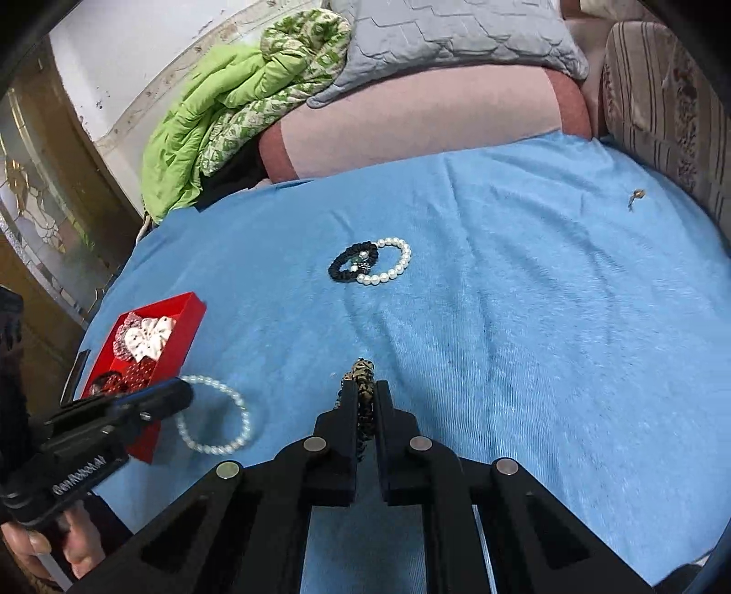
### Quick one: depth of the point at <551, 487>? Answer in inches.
4.6

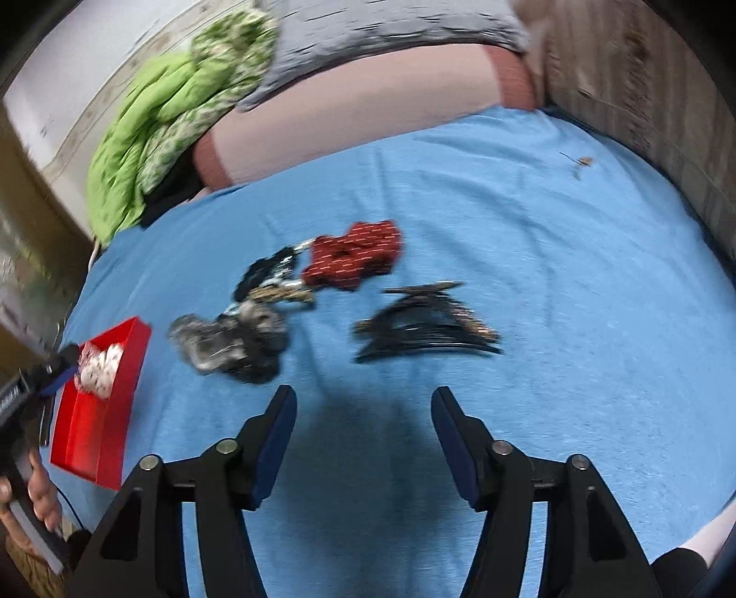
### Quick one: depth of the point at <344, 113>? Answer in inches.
17.7

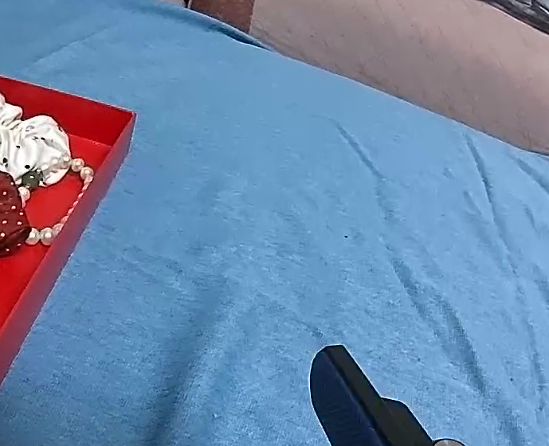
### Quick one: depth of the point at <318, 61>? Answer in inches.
27.1

